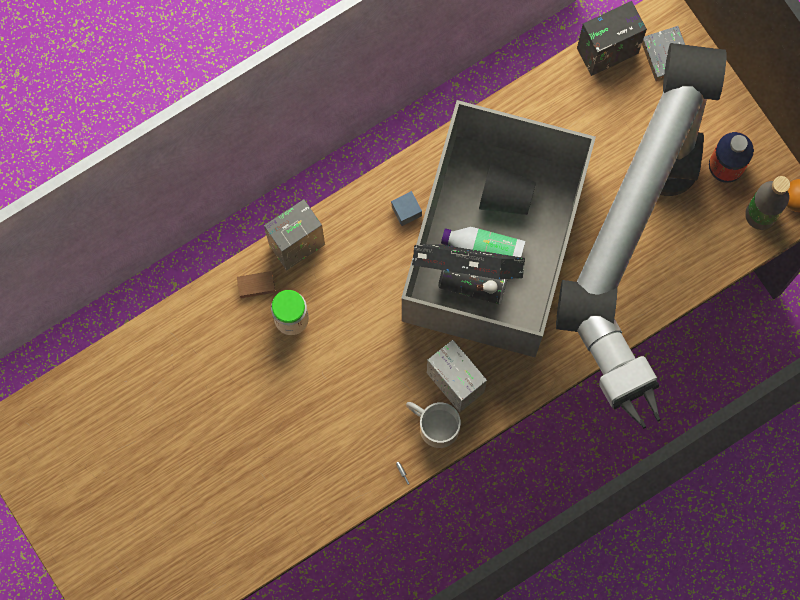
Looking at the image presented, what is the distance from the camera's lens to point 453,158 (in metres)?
4.180

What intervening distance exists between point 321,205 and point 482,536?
3.268 ft

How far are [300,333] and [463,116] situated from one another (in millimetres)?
508

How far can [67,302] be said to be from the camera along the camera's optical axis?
478.6cm

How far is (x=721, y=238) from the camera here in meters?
4.152

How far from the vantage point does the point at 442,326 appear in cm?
405.8

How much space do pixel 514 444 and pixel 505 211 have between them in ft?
2.870

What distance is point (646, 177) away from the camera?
12.674 feet

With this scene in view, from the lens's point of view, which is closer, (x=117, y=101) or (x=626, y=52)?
(x=626, y=52)

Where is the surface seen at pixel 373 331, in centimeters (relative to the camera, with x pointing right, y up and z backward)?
(-5.0, -5.9, -411.7)

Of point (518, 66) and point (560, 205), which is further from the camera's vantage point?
point (518, 66)

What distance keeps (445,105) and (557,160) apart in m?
0.870

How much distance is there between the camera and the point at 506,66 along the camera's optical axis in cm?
500.8

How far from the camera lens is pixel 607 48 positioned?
13.367 feet

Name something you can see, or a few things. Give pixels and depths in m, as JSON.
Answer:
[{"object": "jar", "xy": [289, 312], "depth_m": 3.997}, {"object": "mug", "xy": [437, 423], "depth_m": 4.079}]

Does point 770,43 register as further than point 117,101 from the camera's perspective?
No

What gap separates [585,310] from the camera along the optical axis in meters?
3.871

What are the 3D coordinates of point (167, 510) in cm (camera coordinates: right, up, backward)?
(-42.9, -38.9, -405.2)
